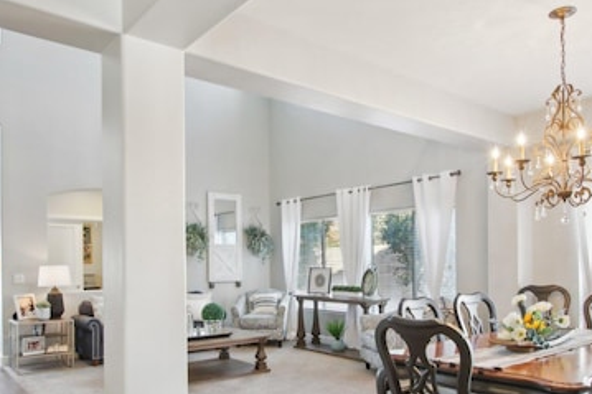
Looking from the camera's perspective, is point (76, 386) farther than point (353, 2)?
Yes

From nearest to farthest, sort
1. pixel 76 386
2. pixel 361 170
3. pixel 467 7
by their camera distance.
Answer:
pixel 467 7, pixel 76 386, pixel 361 170

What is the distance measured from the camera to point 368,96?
152 inches

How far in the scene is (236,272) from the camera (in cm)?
851

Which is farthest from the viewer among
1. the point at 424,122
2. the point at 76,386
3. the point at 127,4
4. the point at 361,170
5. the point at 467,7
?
the point at 361,170

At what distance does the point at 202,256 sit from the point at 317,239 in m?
1.89

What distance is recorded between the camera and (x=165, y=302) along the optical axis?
2625 mm

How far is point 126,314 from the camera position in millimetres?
2486

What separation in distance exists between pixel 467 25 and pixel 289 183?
18.2ft

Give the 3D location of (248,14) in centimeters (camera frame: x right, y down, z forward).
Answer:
(-28, -109, 323)

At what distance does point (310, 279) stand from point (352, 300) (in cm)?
123

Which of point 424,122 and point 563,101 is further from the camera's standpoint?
point 424,122

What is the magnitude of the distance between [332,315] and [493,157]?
490 centimetres

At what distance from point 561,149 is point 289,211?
560 cm

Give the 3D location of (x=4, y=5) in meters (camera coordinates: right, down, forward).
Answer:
(-1.27, -0.82, 2.37)

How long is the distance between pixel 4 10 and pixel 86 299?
556 centimetres

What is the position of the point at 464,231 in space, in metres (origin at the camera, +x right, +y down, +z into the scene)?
(2.01, 0.43, 5.93)

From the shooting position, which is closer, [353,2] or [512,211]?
[353,2]

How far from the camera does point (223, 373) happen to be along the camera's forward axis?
563cm

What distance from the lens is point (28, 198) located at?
6936mm

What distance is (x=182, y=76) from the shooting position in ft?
9.42

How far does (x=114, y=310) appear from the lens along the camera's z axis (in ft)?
8.49

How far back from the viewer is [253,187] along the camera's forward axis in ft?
29.6
